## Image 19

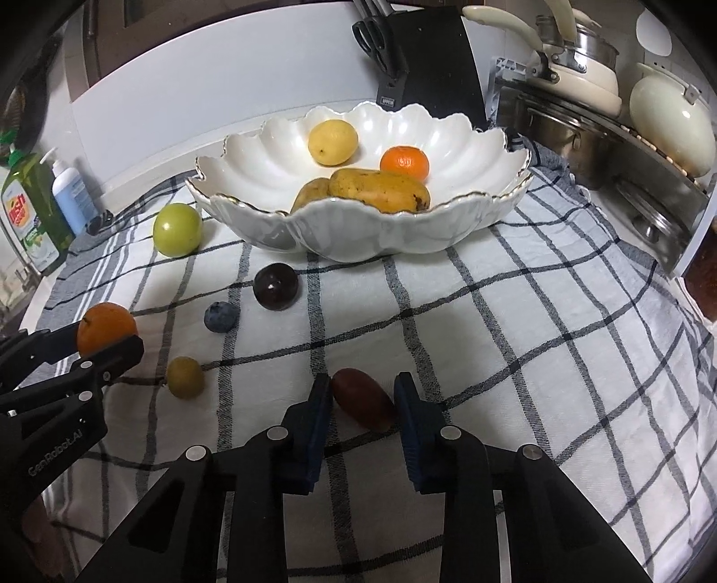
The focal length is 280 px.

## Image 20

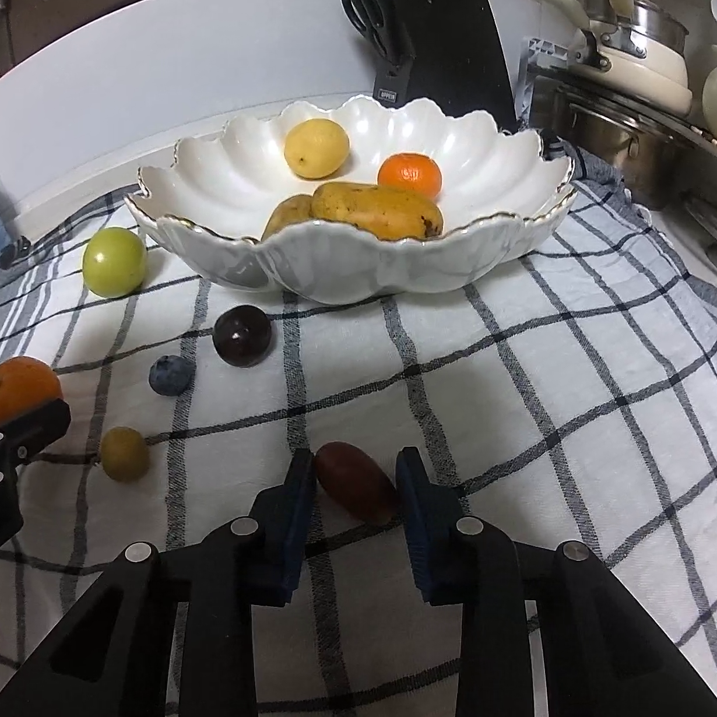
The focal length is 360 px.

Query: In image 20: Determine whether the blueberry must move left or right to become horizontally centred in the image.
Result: Right.
